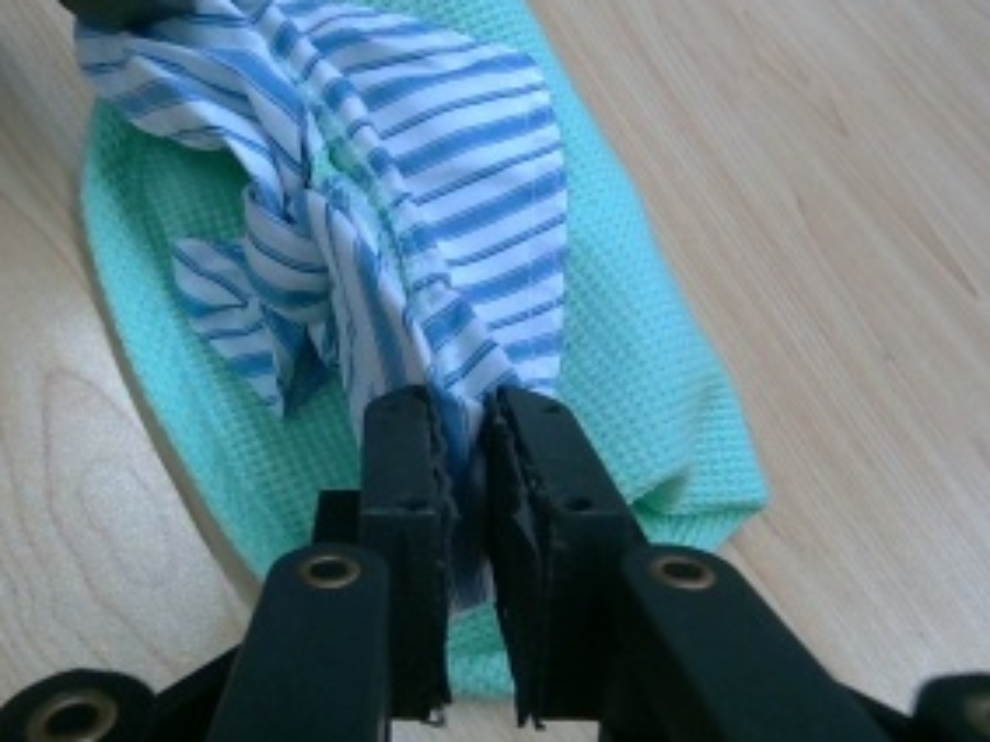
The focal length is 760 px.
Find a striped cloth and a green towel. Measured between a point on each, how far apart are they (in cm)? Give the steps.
Striped cloth: at (386, 281), depth ≈ 10.0 cm
Green towel: at (631, 414), depth ≈ 14.5 cm
Offset across the image ≈ 4.9 cm
Depth offset = 14.5 - 10.0 = 4.5 cm
Distance = √(offset across the image² + depth offset²) = √(4.9² + 4.5²) = 6.7 cm
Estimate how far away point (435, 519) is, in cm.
7.3
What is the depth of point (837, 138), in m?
0.270
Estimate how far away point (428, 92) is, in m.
0.141
